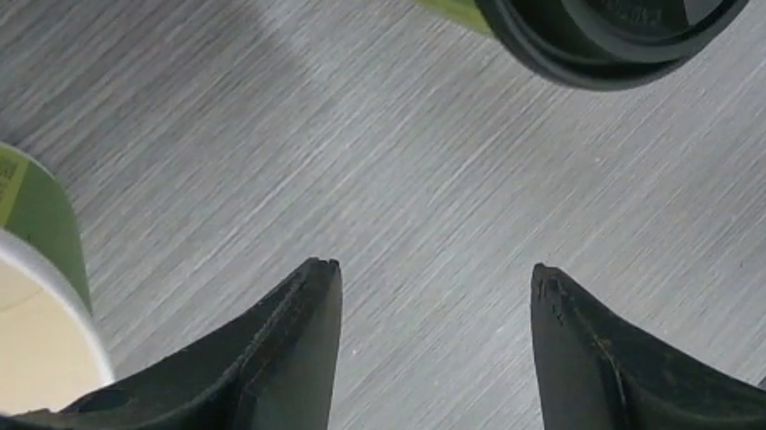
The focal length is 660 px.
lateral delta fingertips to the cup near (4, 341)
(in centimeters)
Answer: 14.9 to the left
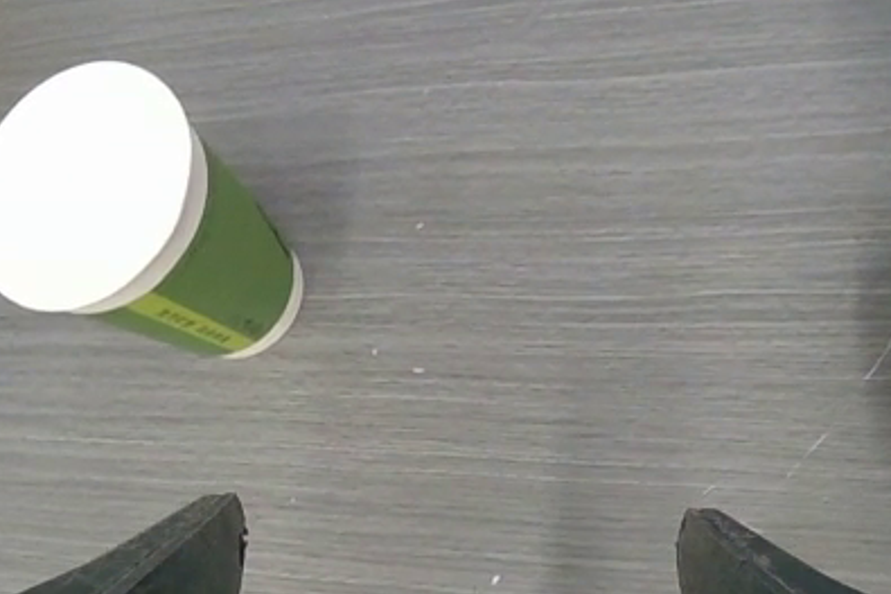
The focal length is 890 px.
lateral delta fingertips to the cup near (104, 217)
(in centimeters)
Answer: 11.9 to the left
